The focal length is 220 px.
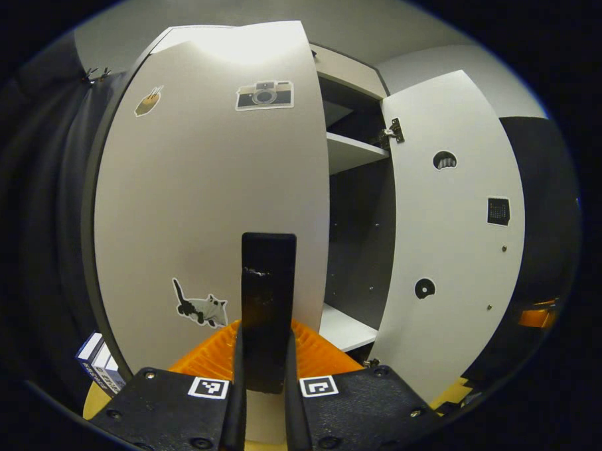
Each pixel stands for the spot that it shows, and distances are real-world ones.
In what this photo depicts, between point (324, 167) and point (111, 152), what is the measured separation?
22.2 centimetres

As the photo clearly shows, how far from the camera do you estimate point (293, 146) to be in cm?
15.6

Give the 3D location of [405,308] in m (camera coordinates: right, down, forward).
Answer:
(0.205, 0.172, 0.338)

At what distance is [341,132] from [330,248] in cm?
37.4

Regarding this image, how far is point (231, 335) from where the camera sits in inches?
4.45

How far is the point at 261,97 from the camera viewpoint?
15.7cm

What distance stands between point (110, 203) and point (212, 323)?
0.168 metres

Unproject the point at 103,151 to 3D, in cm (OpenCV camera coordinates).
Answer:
(-21.5, -9.9, 14.5)

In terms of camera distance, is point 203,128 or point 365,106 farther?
point 365,106

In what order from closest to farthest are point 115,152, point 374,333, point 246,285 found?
1. point 246,285
2. point 115,152
3. point 374,333

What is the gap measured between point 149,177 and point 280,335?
0.182m

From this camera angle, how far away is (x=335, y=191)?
584mm

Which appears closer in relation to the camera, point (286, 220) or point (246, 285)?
point (246, 285)

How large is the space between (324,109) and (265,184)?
1.490ft

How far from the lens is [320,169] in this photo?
0.157 metres

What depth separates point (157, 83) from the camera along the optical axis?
0.154m

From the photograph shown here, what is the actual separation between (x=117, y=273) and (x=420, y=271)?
0.429 m

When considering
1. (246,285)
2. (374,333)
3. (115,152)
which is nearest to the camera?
(246,285)

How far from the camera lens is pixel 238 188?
0.154 m

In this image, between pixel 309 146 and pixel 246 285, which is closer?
pixel 246 285

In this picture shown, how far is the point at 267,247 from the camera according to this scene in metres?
0.110

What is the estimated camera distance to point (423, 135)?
0.301m

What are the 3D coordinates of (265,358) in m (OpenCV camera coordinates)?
(-0.018, 0.095, 0.108)
